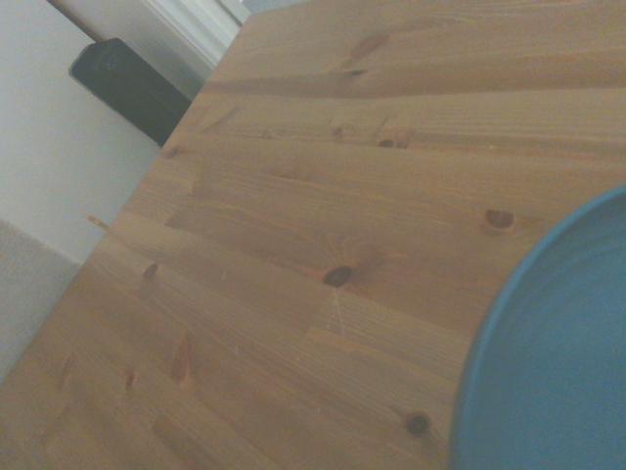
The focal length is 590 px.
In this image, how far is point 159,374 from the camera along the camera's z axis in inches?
23.30

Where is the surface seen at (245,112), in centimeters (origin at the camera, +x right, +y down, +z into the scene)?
(-8.7, -17.3, 79.0)

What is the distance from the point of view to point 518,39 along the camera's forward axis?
19.84 inches

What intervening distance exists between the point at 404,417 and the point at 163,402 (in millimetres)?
269

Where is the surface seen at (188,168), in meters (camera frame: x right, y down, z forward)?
(-0.168, -0.101, 0.815)

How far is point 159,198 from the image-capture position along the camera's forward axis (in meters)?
0.825

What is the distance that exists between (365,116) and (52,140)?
2.289 meters

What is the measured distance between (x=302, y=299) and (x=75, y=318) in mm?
413

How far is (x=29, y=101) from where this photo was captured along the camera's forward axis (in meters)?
2.495

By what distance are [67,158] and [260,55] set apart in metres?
1.995

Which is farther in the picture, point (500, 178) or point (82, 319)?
point (82, 319)

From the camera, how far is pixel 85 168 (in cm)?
263.9

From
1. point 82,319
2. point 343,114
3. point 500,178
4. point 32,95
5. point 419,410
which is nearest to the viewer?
point 419,410

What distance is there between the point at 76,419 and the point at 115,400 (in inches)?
2.64

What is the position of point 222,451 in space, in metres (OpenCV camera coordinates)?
(-0.070, 0.169, 0.479)

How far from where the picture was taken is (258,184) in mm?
666

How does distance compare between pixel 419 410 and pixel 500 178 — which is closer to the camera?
pixel 419 410

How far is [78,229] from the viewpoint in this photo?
2.618 metres

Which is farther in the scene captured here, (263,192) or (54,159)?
(54,159)

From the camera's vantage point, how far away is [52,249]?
921mm

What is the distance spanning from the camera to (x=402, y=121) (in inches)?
21.70

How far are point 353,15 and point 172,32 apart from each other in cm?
176.9

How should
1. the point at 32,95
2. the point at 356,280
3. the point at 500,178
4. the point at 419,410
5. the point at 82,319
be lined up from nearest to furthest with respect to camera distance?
the point at 419,410
the point at 500,178
the point at 356,280
the point at 82,319
the point at 32,95
